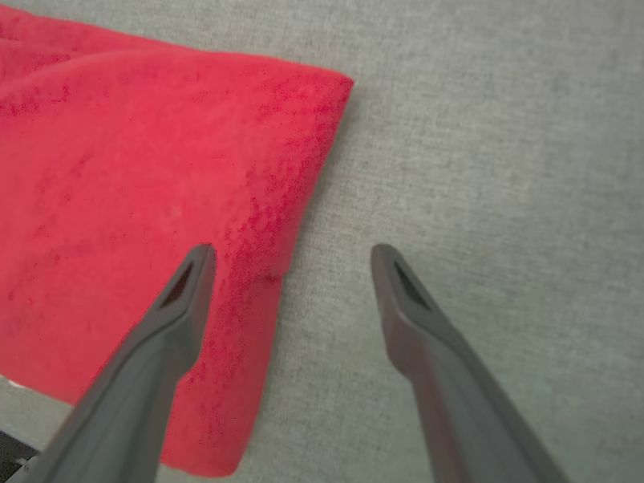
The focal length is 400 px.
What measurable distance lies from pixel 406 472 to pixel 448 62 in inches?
5.92

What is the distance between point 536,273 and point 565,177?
34mm

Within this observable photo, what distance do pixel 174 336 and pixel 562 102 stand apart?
0.486ft

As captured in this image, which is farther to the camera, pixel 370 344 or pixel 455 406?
pixel 370 344

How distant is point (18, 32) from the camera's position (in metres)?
0.16

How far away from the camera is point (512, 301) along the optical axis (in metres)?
0.14

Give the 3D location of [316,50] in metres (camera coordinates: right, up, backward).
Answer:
(-0.002, 0.078, -0.158)

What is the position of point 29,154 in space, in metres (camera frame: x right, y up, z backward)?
(-0.117, 0.035, -0.145)

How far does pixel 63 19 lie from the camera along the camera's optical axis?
16.3 cm

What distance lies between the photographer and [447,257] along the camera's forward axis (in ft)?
0.47

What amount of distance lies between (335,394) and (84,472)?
0.342 feet

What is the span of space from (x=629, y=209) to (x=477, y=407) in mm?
110

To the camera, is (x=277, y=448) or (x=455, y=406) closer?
(x=455, y=406)

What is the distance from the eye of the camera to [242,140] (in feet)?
0.46

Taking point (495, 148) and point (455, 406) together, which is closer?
point (455, 406)

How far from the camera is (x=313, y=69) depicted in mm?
141

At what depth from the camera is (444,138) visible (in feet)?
0.48

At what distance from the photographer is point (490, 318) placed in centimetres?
14.0

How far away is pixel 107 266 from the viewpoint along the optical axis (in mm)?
144

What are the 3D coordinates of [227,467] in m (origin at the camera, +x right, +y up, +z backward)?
(-0.036, -0.085, -0.147)
